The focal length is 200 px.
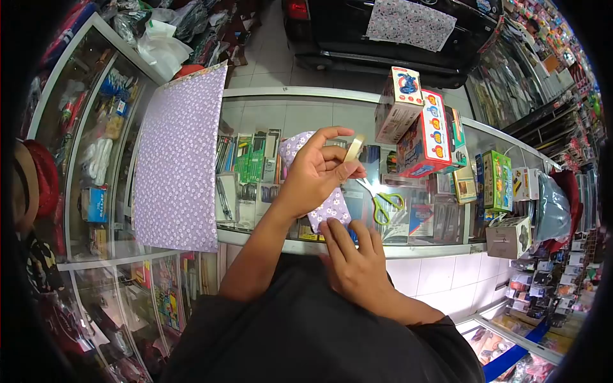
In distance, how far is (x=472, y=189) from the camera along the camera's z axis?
0.37 meters

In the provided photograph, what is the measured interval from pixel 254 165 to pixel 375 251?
47.8 cm

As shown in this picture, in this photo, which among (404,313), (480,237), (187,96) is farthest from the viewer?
(480,237)

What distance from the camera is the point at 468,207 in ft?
1.24

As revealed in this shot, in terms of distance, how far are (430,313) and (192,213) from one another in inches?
22.08

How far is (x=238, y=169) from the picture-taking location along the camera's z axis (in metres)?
0.61

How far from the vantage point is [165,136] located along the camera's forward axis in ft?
1.38

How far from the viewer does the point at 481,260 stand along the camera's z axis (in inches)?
50.55

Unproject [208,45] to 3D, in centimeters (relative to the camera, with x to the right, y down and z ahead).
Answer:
(-67.8, -91.8, 86.9)

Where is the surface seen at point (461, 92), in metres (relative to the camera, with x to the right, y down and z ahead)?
(1.630, -1.054, 1.510)

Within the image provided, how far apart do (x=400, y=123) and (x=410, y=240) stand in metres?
0.41

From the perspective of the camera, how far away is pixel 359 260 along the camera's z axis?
9.97 inches

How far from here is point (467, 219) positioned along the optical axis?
37.5cm

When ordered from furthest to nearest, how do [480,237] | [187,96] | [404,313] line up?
[480,237], [187,96], [404,313]

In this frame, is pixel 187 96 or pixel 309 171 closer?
pixel 309 171

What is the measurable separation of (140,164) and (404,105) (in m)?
0.67

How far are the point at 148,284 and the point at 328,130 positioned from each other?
3.166 feet

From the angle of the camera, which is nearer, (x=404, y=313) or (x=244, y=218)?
(x=404, y=313)

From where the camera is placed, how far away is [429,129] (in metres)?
0.27

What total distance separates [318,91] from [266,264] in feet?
1.28

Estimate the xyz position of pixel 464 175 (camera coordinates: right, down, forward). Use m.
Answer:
(0.369, -0.032, 0.377)

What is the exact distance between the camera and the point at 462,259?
1.30 meters
